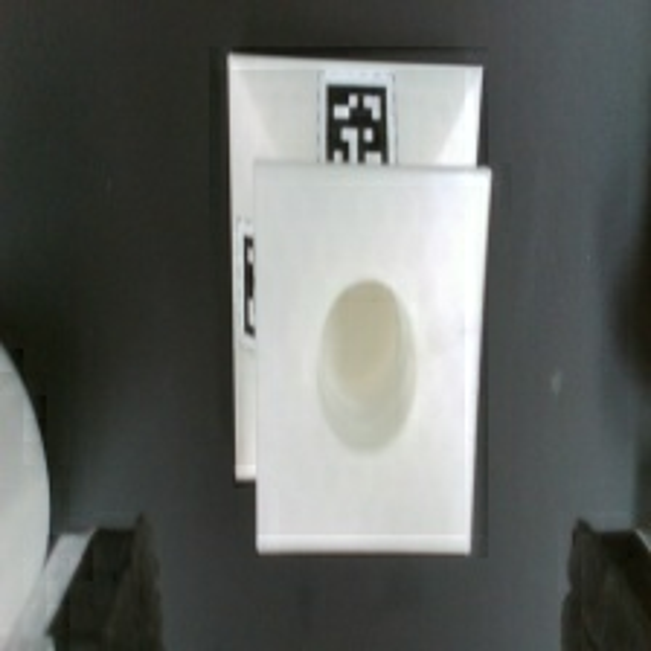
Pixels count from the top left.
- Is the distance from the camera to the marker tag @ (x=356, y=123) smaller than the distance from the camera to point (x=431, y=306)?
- nope
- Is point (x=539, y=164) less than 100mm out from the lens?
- nope
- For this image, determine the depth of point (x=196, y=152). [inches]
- approximately 6.6in
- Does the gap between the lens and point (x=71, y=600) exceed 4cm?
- yep
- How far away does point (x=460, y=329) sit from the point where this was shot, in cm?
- approximately 11.2cm
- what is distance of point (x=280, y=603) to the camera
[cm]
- approximately 19.4cm
